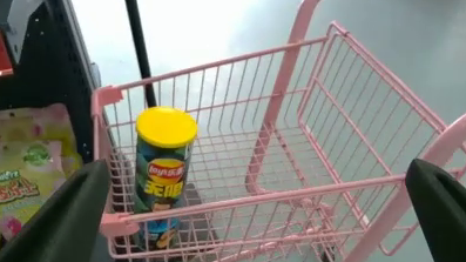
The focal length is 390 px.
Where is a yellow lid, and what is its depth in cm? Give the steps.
Position in the image: (166, 126)
Opposite edges: (136, 127), (196, 127)
Size in pixels = 196 - 136 = 60 px
Actual size ~ 6.7 cm
Distance from the camera = focal length * actual size / size in pixels = 390 * 6.7 / 60 = 43.5 cm
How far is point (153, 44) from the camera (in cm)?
217.4
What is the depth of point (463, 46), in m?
2.42
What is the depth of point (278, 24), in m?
2.38
